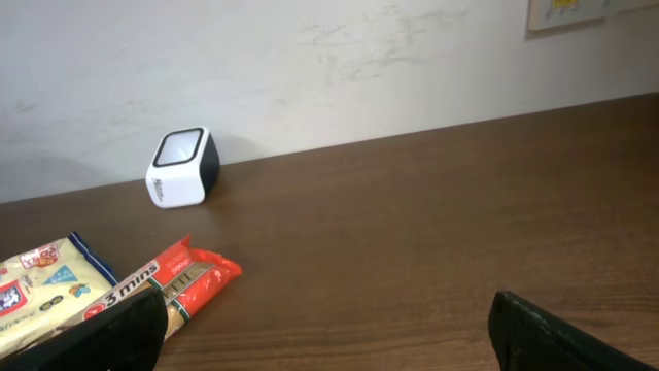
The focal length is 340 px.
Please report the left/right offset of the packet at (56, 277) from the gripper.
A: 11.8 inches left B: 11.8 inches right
A
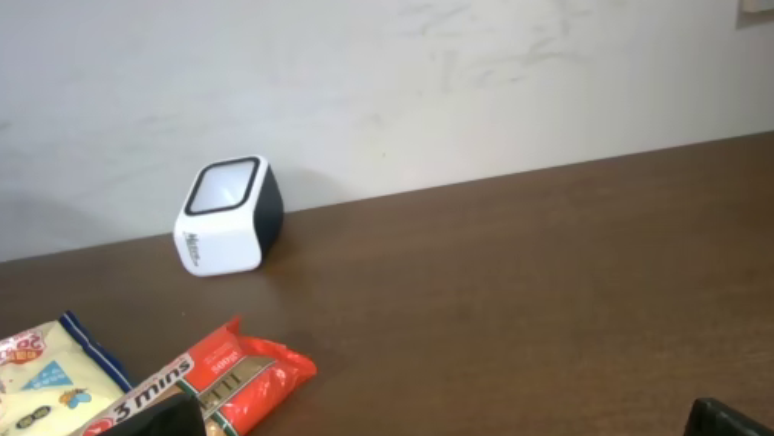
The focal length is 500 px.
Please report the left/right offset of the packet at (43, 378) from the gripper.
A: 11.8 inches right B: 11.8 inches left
B
